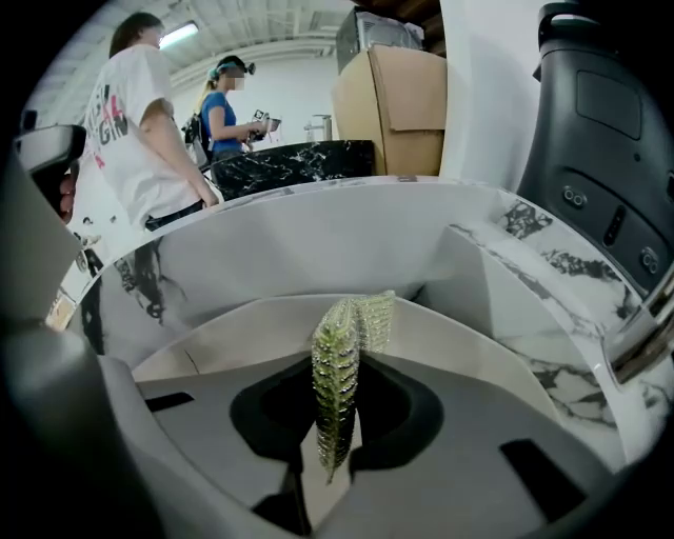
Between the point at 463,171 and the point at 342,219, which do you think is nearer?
the point at 342,219

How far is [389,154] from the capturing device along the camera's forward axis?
428 millimetres

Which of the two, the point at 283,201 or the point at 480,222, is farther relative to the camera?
the point at 480,222

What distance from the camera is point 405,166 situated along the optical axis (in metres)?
0.459

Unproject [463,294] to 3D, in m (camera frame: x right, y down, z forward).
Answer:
(0.126, 0.022, 0.138)

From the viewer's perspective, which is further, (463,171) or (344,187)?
(463,171)

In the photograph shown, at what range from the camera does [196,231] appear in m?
0.081

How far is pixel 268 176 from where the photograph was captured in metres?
0.435

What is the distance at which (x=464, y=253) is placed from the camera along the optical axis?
0.128 m

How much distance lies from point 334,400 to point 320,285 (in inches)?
3.63

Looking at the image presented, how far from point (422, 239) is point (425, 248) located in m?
0.016

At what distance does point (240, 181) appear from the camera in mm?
416

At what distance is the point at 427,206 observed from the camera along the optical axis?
122mm

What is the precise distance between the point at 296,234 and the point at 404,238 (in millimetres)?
95

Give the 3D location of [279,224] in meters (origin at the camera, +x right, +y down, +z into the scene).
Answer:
(-0.039, -0.031, 0.099)

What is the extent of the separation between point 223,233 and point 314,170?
19.03 inches

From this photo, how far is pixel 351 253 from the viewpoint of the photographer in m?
0.132
